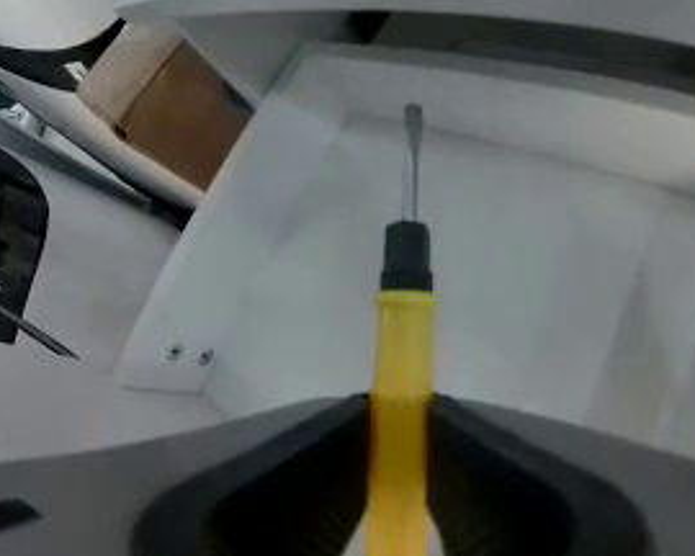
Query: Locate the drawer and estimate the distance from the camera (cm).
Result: (608, 289), 21 centimeters
